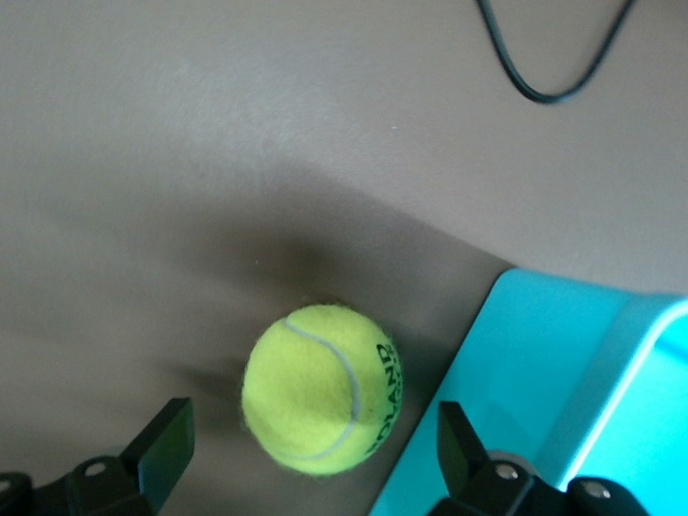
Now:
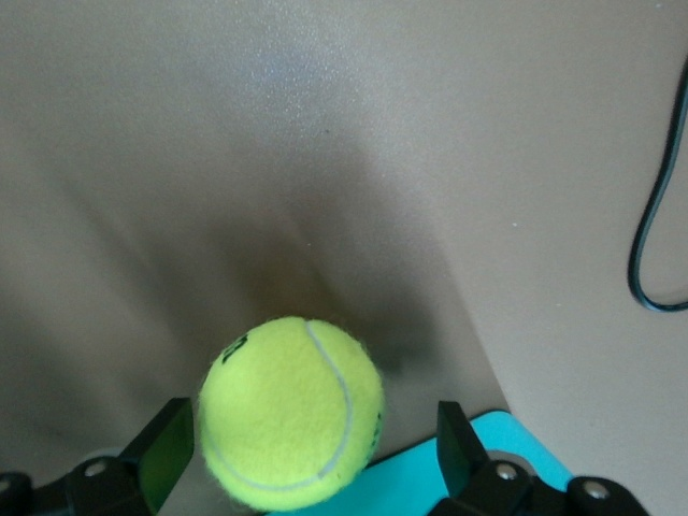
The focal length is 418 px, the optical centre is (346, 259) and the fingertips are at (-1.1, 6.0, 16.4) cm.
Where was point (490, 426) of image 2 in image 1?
[504, 288]
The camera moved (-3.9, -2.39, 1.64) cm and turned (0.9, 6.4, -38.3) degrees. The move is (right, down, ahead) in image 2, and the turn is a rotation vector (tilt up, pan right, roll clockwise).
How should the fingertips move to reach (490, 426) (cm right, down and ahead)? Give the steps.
Match in image 1: (504, 288)
Lens distortion: small
Without the rotation = (504, 288) rotated by (-0.9, -6.4, 38.3) degrees = (404, 368)
Shift in x = 404 - 490 = -86 px
Pixels from centre = 404 - 346 = 58 px
Depth = (focal length * move right - pixels from centre * move ahead) / shift = (418 * (-3.9) - 58 * 1.64) / (-86) = (-1630.2 - 95.12) / (-86) = -1725.32 / (-86) = 20.1 cm
Right of the camera = (x - centre x) * depth / focal length = (490 - 346) * 20.1 / 418 = 6.9 cm
Down from the camera = (y - centre y) * depth / focal length = (426 - 259) * 20.1 / 418 = 8.0 cm
Offset = (right, down, depth) - fingertips = (6.9, 8.0, 20.1) - (-1.1, 6.0, 16.4) = (8.0, 2.0, 3.7) cm
Would the fingertips close on that exact spot? no
